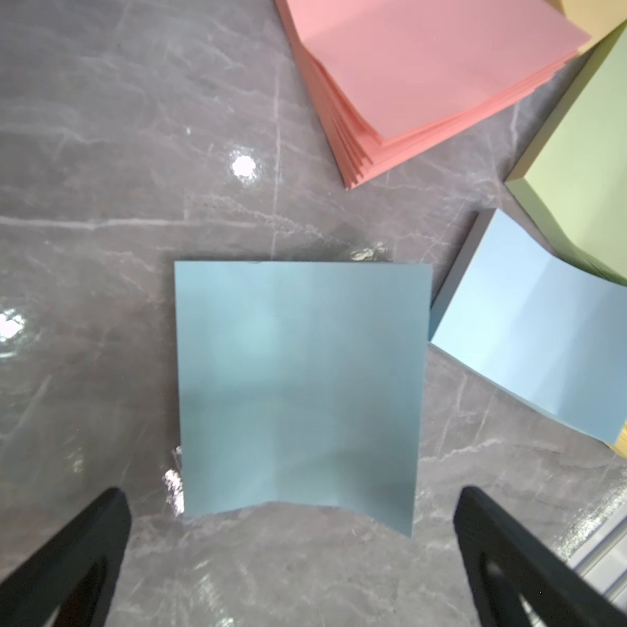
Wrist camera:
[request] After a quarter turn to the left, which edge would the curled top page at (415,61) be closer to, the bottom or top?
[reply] top
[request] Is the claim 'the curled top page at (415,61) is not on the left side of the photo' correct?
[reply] yes
